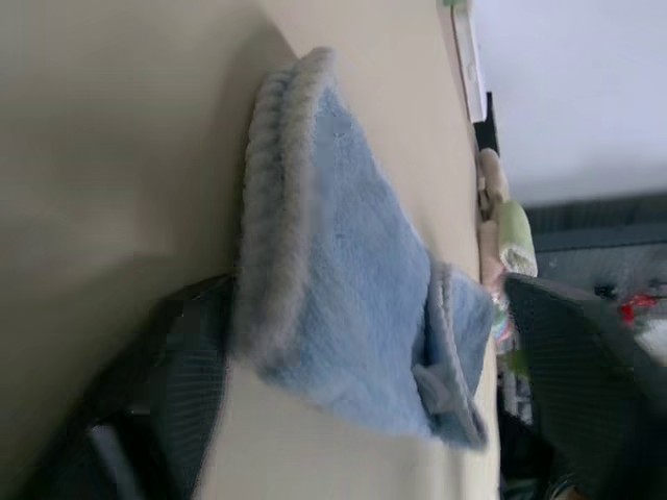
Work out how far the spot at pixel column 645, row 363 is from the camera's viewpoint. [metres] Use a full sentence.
The estimated depth of the spot at pixel column 645, row 363 from the camera is 0.063 m.
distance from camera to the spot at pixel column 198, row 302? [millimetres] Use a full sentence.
Seen from the camera, the spot at pixel column 198, row 302 lies at a depth of 75 mm.
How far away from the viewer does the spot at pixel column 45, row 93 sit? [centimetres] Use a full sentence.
The spot at pixel column 45, row 93 has a depth from the camera of 6.1 cm.
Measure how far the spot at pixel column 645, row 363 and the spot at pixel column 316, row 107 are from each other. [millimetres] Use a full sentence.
Measured point to point, the spot at pixel column 645, row 363 and the spot at pixel column 316, row 107 are 84 mm apart.
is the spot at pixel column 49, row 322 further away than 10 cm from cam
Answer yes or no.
no
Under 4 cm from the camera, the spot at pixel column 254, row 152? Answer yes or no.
no
